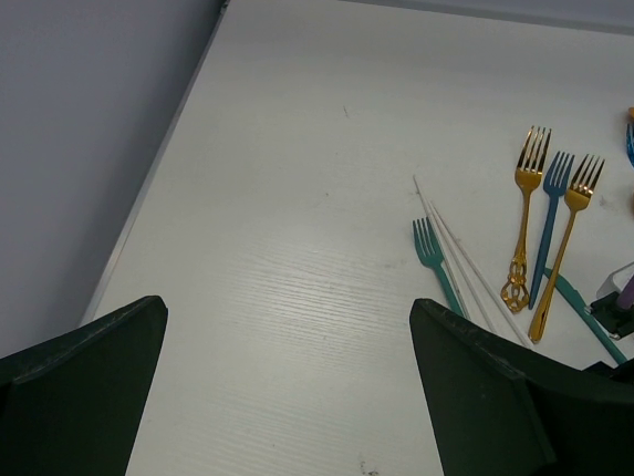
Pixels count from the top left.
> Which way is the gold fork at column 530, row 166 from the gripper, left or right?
right
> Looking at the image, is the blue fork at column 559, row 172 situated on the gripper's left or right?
right
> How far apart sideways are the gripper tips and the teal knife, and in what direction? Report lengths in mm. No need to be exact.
right: 250 millimetres
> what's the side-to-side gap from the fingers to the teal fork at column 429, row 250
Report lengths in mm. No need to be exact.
right: 129 millimetres
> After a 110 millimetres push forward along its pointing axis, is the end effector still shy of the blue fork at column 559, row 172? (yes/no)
yes
